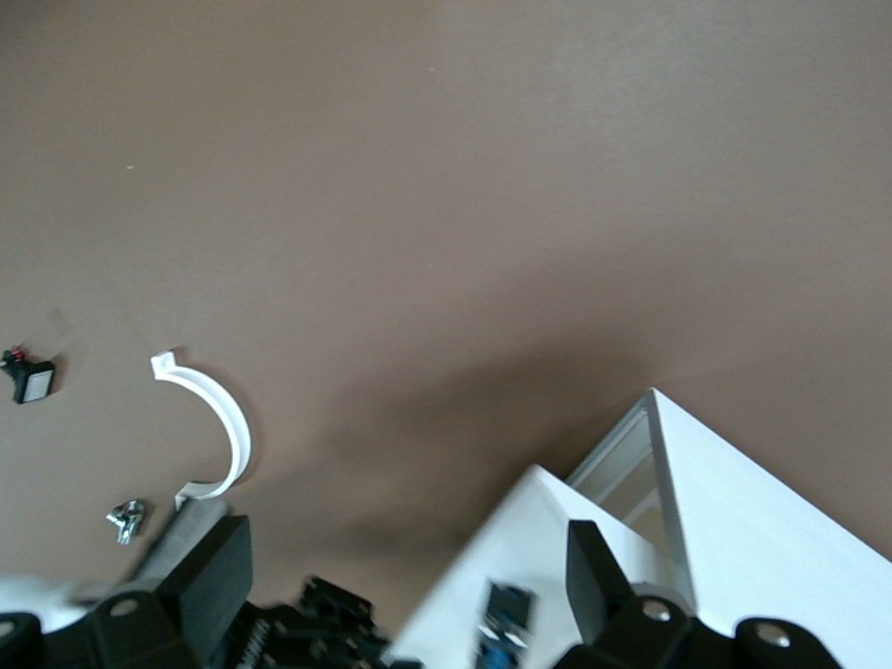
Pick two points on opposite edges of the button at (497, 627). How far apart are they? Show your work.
Actual span ≈ 2.6 cm
Edge pixels: (480, 625), (527, 631)
Span in pixels = √((527 − 480)² + (631 − 625)²) = 47 px
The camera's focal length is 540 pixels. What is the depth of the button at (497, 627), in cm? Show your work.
Depth = focal length × actual span / span in pixels = 540 × 2.6 / 47 = 29.9 cm
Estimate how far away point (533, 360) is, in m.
0.501
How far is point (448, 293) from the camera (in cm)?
50.1
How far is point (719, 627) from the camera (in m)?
0.235
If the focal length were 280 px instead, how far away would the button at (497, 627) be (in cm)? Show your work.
Depth = focal length × actual span / span in pixels = 280 × 2.6 / 47 = 15.5 cm
